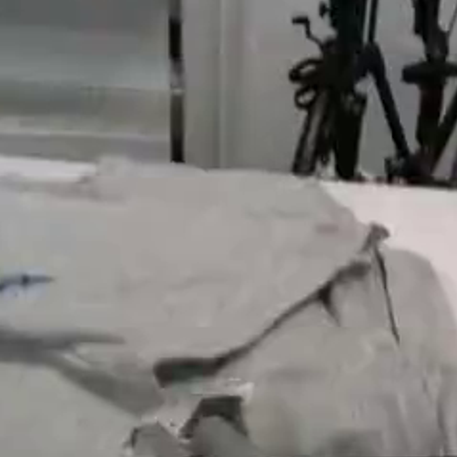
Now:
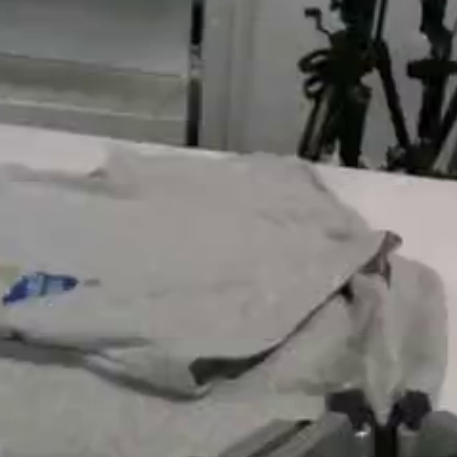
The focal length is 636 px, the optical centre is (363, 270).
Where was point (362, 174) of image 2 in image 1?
[358, 186]
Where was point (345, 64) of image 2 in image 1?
[336, 71]
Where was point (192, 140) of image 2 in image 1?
[177, 155]
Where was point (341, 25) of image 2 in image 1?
[331, 32]
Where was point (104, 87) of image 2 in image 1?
[86, 108]
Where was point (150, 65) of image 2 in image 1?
[135, 84]
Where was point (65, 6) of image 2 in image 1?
[44, 27]
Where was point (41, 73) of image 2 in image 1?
[20, 97]
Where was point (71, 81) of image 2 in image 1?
[52, 104]
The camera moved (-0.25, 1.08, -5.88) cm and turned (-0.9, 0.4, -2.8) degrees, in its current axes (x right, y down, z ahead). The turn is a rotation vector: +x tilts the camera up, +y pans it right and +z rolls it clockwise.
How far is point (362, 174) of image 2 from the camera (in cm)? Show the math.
Match in image 1: (358, 186)
Lens distortion: small
Corrected for the turn = (358, 186) rotated by (0.9, -0.4, 2.8) degrees = (358, 176)
Parallax in x = 358 - 362 = -4 px, too small to triangulate
Depth by eye ~ 61.6 cm
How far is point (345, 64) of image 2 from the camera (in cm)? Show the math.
Match in image 1: (336, 71)
Lens distortion: small
Corrected for the turn = (336, 71) rotated by (0.9, -0.4, 2.8) degrees = (341, 59)
Parallax in y = 59 - 64 = -5 px, too small to triangulate
Depth by eye ~ 98.5 cm
